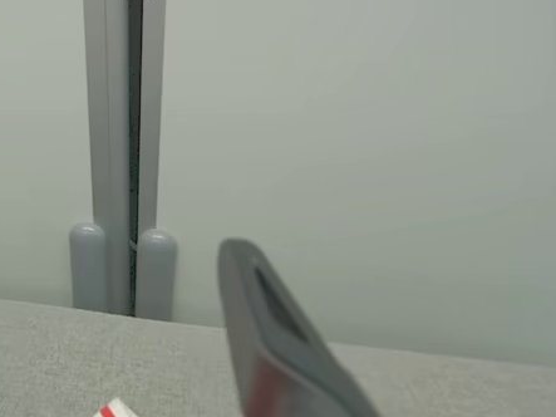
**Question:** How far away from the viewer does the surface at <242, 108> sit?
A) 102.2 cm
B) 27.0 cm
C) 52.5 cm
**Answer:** C) 52.5 cm

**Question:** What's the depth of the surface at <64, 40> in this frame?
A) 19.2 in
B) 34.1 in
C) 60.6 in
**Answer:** A) 19.2 in

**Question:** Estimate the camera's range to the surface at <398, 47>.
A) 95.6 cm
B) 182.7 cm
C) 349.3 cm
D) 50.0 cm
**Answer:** D) 50.0 cm

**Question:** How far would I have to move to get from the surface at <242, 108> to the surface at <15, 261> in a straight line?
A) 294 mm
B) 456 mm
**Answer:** A) 294 mm

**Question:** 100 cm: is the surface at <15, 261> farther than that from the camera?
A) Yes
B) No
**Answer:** B) No

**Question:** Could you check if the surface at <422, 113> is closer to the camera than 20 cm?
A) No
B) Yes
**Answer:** A) No

